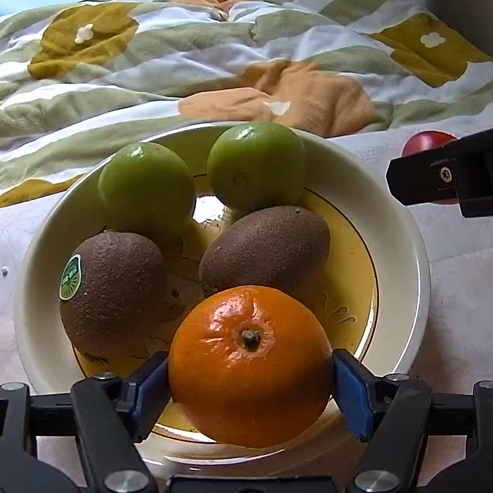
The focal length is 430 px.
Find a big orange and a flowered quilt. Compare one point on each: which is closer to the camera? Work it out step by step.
Big orange: pixel (250, 355), depth: about 12.2 cm
Flowered quilt: pixel (310, 40), depth: about 66.6 cm
Depths: 12.2 < 66.6
Closer: big orange
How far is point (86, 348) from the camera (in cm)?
17.6
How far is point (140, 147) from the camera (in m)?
0.208
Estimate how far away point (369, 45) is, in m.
0.655
